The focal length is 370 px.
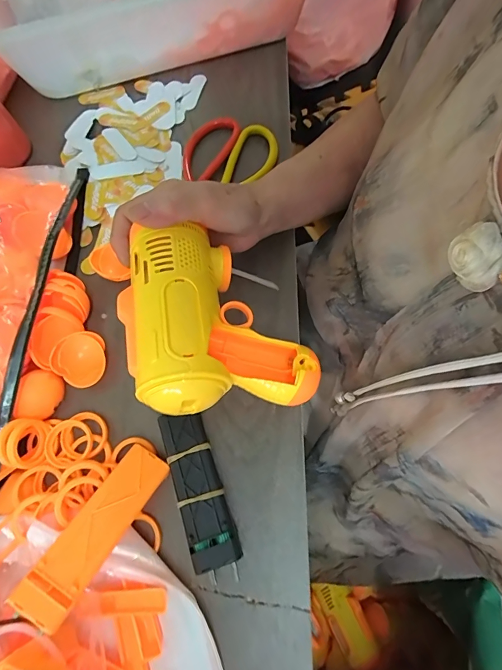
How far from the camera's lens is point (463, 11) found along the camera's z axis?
0.199 m

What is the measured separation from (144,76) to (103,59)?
0.161 ft

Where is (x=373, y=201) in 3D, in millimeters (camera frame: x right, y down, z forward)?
(79, -86, 241)

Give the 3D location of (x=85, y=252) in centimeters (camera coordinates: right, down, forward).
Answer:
(-15.7, -7.8, 35.5)

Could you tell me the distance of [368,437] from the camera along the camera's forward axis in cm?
25.6

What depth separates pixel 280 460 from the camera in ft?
0.947

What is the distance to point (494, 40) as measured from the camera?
0.586 ft

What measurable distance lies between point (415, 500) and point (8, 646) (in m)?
0.283

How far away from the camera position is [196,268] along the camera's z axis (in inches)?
9.78

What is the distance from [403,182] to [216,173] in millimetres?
205

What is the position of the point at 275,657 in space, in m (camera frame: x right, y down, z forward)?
(0.016, 0.212, 0.245)

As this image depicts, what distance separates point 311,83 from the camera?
0.743m

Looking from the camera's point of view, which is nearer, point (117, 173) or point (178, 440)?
point (178, 440)

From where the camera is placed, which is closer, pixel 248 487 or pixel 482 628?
pixel 248 487

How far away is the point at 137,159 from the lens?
1.231ft

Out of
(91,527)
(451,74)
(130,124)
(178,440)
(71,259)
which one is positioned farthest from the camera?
(130,124)

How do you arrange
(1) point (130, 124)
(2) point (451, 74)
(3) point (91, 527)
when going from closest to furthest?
(2) point (451, 74), (3) point (91, 527), (1) point (130, 124)

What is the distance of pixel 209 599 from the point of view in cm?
26.0

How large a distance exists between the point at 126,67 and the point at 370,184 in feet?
1.040

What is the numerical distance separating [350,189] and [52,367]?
29.5 cm

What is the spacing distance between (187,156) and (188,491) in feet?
1.027

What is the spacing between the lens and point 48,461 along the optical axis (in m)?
0.284
